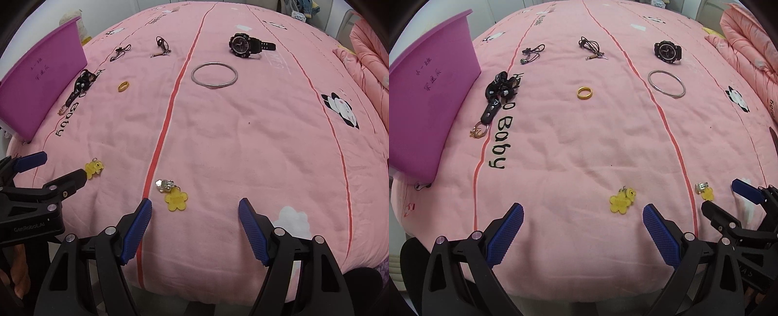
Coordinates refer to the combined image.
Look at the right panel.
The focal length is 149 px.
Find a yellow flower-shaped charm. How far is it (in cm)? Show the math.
Pixel: (622, 200)
Endpoints: (614, 194), (630, 206)
Apparent size = sqrt((630 - 614)**2 + (206 - 194)**2) = 20 px
Actual size ~ 1.9 cm
Depth = focal length * actual size / apparent size = 149 * 1.9 / 20 = 14.2 cm
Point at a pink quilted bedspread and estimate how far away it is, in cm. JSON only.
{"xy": [583, 150], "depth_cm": 16.0}
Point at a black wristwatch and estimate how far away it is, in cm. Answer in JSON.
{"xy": [667, 51], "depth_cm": 21.9}
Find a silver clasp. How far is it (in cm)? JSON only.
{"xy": [701, 187], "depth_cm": 13.4}
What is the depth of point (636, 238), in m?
0.123
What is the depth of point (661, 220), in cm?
8.4
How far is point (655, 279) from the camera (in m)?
0.104
